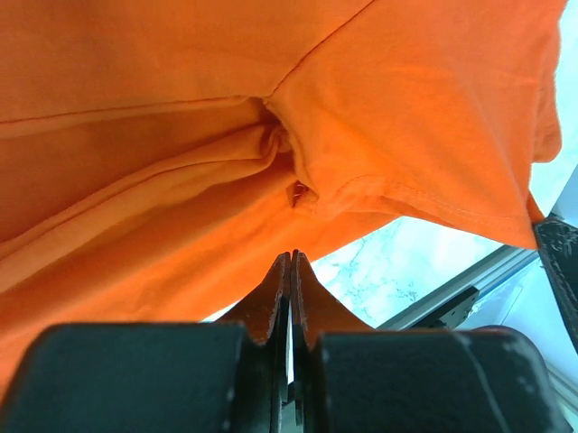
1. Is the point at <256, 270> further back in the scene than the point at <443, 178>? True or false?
True
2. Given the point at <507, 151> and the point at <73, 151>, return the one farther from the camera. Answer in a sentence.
The point at <507, 151> is the more distant one.
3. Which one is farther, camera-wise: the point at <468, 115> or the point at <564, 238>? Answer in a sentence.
The point at <564, 238> is deeper.
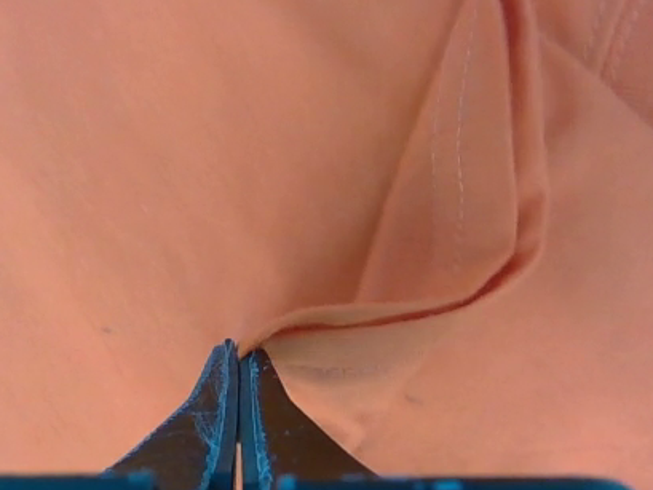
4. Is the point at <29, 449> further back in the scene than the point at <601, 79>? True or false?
True
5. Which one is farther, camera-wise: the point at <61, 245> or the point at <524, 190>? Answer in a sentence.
The point at <61, 245> is deeper.
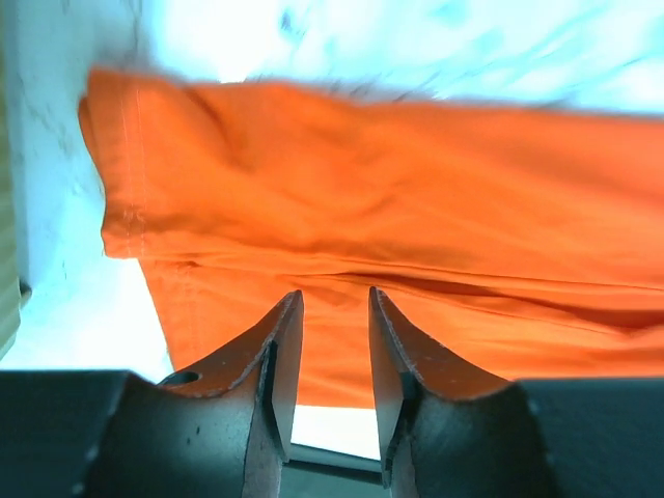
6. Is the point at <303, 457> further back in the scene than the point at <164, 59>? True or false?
True
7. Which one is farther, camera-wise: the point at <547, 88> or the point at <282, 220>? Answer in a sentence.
The point at <282, 220> is deeper.
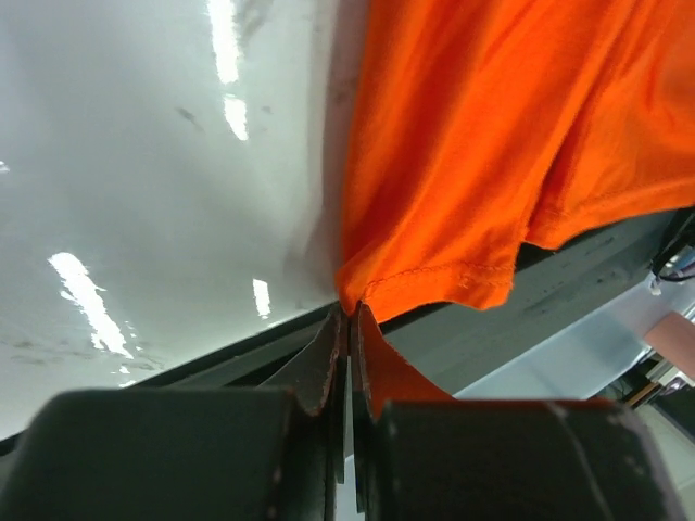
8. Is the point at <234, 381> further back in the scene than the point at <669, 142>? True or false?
False
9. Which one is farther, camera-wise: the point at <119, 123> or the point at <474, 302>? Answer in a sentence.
The point at <474, 302> is deeper.
